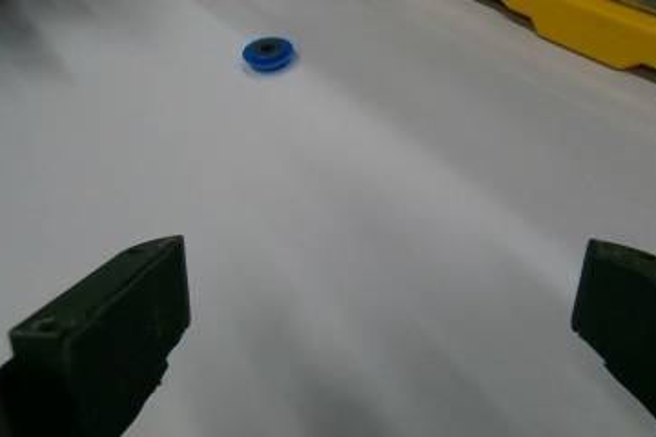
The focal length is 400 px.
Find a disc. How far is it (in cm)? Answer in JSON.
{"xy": [268, 51], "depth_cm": 23.2}
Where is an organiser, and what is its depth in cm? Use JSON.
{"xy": [629, 35], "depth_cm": 20.0}
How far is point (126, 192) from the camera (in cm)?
18.2
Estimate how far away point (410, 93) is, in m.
0.209
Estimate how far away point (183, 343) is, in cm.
13.9
